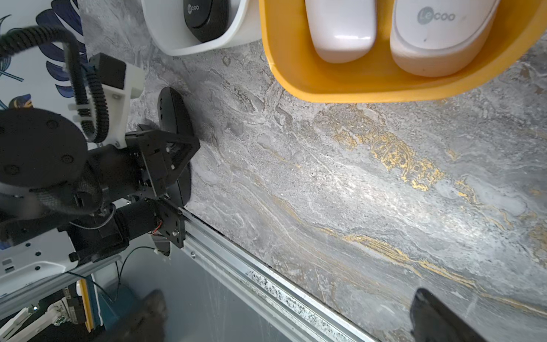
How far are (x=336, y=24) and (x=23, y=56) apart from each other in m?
0.69

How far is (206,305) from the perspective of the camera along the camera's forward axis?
506mm

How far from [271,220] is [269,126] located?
0.377 ft

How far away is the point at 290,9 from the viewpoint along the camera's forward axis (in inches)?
7.40

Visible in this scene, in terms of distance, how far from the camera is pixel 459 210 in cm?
18.8

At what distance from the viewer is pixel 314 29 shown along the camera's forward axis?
190mm

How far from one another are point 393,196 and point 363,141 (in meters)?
0.05

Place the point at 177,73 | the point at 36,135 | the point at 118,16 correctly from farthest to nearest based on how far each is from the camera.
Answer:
the point at 118,16 > the point at 177,73 > the point at 36,135

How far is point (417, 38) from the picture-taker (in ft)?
0.49

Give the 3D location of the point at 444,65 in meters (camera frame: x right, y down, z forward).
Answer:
(0.110, -0.063, 0.149)

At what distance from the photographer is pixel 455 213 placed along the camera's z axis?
190 mm

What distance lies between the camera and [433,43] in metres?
0.14

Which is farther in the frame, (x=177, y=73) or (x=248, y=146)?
(x=177, y=73)

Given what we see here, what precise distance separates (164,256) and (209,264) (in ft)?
0.56

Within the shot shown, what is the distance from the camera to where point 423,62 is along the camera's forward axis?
15.4 cm

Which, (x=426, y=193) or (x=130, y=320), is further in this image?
(x=426, y=193)

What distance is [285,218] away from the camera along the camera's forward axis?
31.2cm

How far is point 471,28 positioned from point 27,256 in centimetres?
55.4

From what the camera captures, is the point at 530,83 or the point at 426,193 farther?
the point at 426,193

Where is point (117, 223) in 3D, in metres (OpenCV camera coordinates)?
(-0.284, 0.089, 0.484)

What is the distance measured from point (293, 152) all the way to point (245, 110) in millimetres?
81

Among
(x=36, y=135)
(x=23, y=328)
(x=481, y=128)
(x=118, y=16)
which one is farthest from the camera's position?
(x=23, y=328)

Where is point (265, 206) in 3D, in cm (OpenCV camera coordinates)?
(-0.9, 4.3, 32.9)
